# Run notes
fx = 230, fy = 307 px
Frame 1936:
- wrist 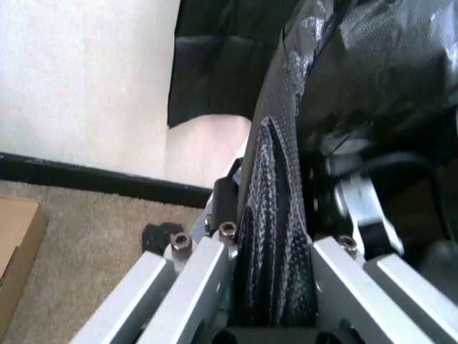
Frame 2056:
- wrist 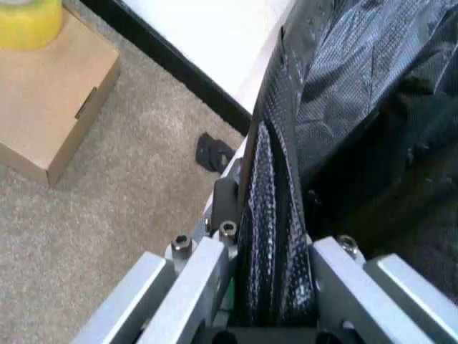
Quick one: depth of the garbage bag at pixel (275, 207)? Roughly 0.087 metres from the viewpoint.
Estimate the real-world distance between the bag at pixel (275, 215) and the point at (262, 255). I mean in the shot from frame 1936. approx 0.012 metres
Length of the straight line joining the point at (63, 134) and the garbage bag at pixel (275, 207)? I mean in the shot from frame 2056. I get 0.324 metres.
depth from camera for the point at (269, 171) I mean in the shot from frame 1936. I'd estimate 0.087 metres.
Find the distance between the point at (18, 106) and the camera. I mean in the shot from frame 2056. Around 0.280 metres.
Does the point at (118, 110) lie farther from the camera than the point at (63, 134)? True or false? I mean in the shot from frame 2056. true
